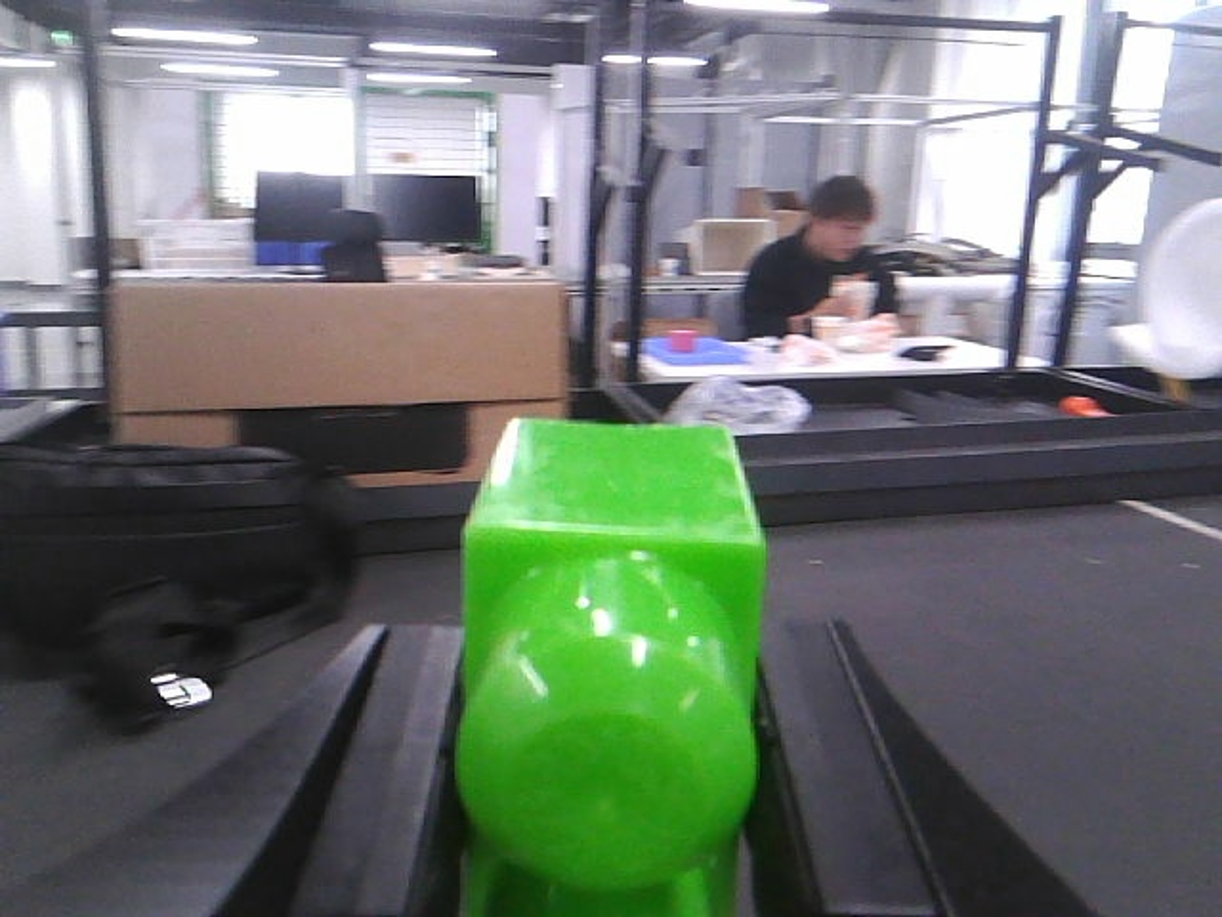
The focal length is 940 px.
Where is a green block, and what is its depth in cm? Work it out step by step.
Location: (611, 629)
Opposite edges: (463, 666), (757, 675)
Apparent size = √((757 − 463)² + (675 − 666)²) = 294 px
Real size ≈ 3.0 cm
Distance from the camera = focal length × real size ÷ apparent size = 940 × 3.0 ÷ 294 = 9.6 cm
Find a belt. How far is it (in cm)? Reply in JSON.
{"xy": [1032, 629], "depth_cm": 83.5}
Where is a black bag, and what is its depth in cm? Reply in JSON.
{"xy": [165, 554], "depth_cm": 77.3}
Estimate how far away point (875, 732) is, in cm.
9.2
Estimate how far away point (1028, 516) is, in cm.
111.9
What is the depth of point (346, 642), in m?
0.786
